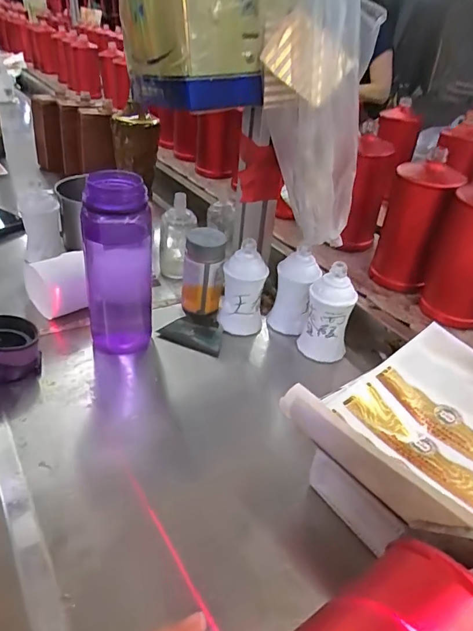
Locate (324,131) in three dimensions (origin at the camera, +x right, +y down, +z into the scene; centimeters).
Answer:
(8.8, -18.3, 45.2)

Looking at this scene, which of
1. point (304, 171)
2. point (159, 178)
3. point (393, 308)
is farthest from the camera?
point (159, 178)

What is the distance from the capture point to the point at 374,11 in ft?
1.415

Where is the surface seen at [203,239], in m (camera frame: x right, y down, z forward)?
(-0.042, -0.095, 0.569)

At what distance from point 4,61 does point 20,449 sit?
6.728 ft

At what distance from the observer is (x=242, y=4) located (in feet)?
1.312

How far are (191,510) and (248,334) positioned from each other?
28.4cm

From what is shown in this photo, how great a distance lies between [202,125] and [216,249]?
51.1 cm

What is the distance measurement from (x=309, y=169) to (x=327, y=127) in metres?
0.043

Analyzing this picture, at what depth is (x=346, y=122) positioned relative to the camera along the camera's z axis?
0.445m

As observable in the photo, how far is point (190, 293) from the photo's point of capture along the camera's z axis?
594 millimetres

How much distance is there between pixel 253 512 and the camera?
669 mm

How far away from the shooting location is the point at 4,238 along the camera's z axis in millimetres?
733

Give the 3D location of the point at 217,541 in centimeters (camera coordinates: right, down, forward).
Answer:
(-2.8, 33.1, 66.3)

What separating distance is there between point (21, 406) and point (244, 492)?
14.01 inches

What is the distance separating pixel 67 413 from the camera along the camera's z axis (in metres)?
0.448

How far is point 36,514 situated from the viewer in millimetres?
361

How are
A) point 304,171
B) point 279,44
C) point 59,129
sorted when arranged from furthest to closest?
point 59,129
point 304,171
point 279,44

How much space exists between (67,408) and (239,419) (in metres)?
0.270

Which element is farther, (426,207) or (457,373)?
(426,207)

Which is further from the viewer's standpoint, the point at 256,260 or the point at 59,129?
the point at 59,129

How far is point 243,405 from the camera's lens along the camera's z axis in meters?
0.649

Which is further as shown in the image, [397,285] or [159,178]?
[159,178]
